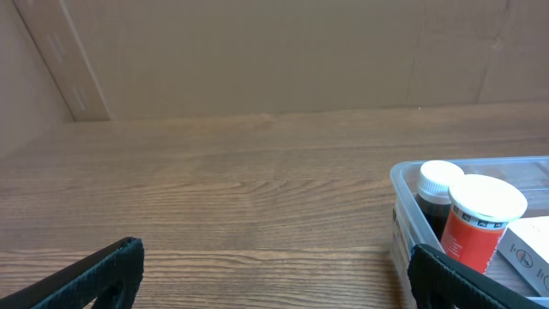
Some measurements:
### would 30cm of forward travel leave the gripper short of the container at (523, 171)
No

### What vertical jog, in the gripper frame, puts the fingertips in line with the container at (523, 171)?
4.7cm down

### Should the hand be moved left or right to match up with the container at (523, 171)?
Right

